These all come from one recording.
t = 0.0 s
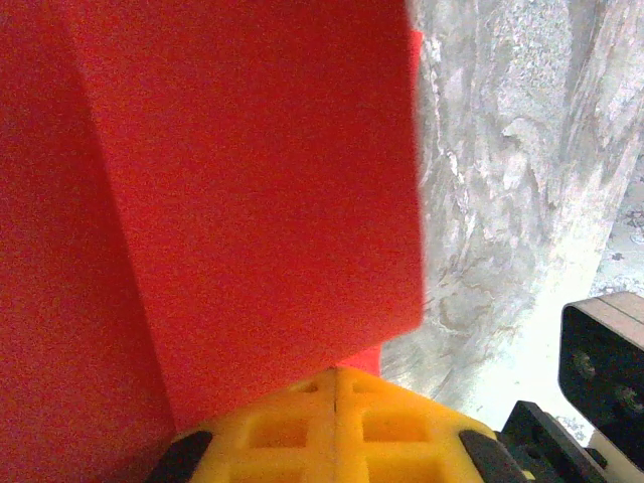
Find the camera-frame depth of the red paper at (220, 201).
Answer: 1.9 inches, roughly.
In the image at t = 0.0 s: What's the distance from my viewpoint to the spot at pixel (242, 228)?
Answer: Approximately 2.1 inches.
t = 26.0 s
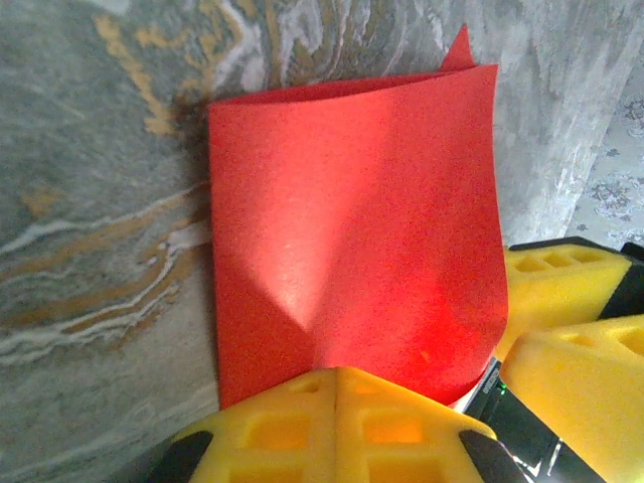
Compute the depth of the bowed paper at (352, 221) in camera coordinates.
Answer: About 2.9 inches.
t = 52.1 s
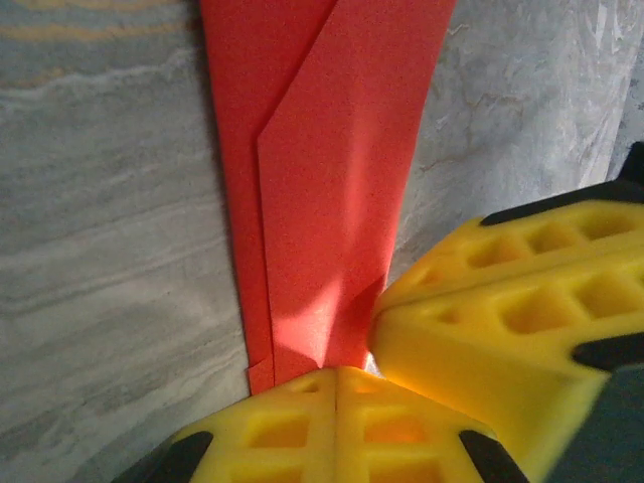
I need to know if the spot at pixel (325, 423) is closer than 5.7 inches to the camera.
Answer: Yes
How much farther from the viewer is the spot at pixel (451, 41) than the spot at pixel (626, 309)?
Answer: The gap is 1.4 inches.
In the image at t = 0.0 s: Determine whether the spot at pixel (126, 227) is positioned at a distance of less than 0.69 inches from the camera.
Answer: No
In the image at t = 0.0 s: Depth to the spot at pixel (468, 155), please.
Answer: 4.6 inches.
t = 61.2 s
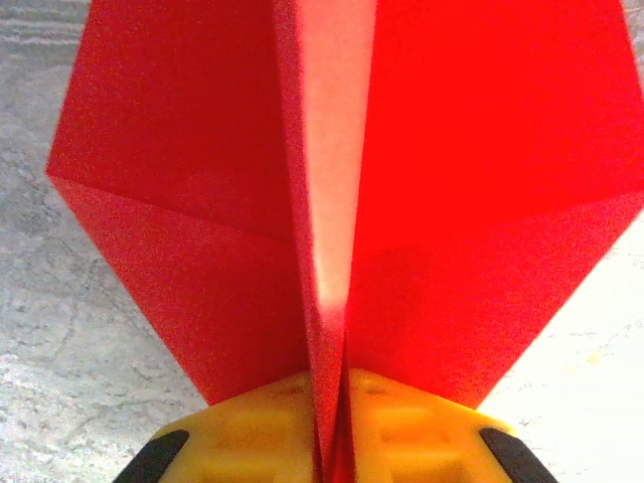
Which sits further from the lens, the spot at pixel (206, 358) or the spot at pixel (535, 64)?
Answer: I'd go with the spot at pixel (206, 358).
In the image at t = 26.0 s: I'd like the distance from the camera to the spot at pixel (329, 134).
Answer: Looks like 2.4 inches.
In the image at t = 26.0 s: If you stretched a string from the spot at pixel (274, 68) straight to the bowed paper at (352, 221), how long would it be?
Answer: 1.2 inches
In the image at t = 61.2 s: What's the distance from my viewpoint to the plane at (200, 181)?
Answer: Somewhere near 2.2 inches.
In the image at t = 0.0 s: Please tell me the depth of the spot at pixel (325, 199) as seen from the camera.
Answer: I'd say 2.4 inches.
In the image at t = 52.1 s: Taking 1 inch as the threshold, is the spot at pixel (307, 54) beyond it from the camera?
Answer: Yes
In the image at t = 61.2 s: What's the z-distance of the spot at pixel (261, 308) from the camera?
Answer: About 2.6 inches.
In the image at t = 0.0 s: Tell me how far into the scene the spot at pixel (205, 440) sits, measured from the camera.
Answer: The depth is 2.4 inches.
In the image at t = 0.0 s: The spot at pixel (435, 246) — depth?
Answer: That's 4.6 inches.
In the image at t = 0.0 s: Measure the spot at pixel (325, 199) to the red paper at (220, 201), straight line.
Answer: Somewhere around 0.7 inches.
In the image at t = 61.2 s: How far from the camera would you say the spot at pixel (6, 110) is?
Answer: The depth is 2.8 inches.
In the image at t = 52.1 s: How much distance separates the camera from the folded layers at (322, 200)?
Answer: That's 2.9 inches.
